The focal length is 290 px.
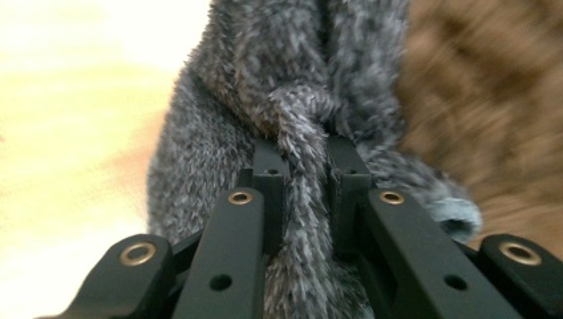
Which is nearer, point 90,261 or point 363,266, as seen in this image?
point 363,266

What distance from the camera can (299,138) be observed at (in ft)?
0.302

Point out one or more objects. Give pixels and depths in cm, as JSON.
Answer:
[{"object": "grey sock", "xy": [292, 125], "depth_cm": 9.4}]

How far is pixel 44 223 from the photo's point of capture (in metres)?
0.120

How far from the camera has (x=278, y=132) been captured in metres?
0.098

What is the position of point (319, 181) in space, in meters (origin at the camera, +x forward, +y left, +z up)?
(0.090, -0.012, -0.007)

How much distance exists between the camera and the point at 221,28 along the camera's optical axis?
0.112 meters

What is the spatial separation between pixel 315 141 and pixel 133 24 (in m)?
0.167

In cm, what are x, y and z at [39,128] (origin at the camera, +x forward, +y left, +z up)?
(13.9, 11.8, 1.5)

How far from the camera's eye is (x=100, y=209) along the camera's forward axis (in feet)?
0.422

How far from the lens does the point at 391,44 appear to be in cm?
9.5

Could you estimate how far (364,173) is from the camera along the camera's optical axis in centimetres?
8.2

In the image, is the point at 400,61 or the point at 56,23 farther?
the point at 56,23

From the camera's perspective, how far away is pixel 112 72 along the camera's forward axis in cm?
16.6

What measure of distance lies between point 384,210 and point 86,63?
0.180 m

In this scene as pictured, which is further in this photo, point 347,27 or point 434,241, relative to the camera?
point 347,27

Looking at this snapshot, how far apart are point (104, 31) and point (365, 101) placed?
172 mm
